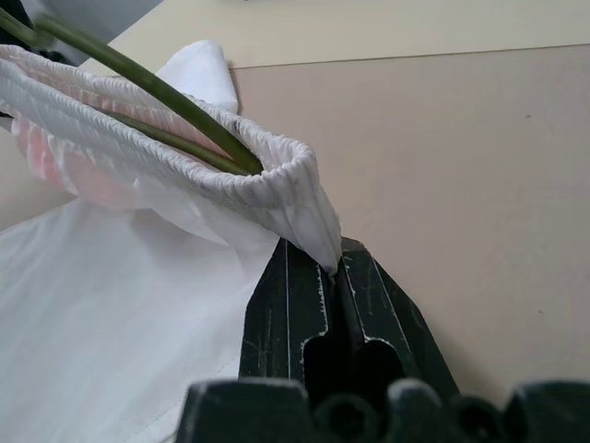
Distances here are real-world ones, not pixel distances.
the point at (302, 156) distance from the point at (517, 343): 0.103 m
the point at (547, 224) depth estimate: 0.137 m
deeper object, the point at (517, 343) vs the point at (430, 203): the point at (430, 203)
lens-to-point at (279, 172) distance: 0.062 m
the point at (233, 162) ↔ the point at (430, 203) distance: 0.109 m
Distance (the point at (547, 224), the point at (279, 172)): 0.126 m
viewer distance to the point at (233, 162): 0.082 m
